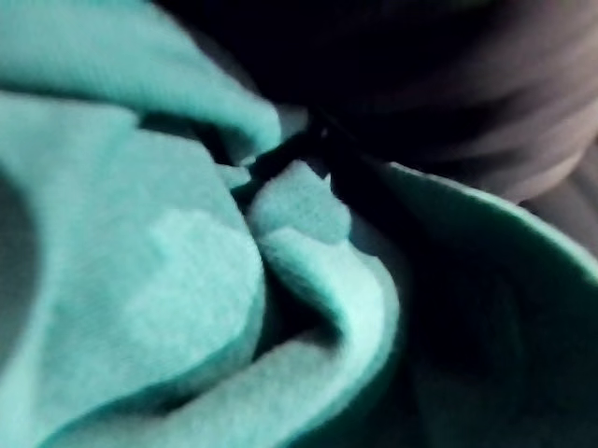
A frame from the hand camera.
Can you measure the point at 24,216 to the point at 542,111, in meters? 0.097m.
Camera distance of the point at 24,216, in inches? 1.4in.
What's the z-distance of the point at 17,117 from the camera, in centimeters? 3.6cm.
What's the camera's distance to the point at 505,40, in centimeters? 5.0cm.
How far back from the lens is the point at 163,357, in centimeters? 4.0cm.
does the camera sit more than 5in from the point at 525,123 No.
